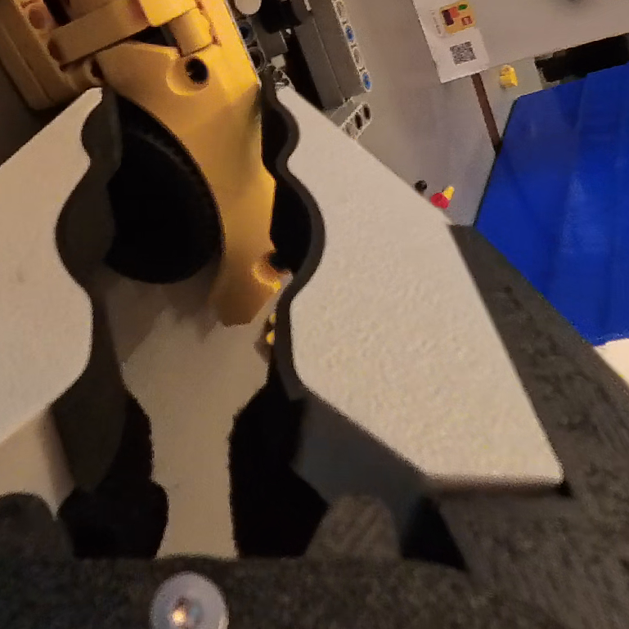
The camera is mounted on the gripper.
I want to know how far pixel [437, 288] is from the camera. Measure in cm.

8.9 cm

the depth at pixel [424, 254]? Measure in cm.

9.3 cm

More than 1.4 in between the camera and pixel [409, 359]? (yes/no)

Yes

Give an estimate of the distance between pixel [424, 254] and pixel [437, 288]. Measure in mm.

6 mm

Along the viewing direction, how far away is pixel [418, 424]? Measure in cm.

7.4 cm

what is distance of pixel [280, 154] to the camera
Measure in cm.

11.8 cm

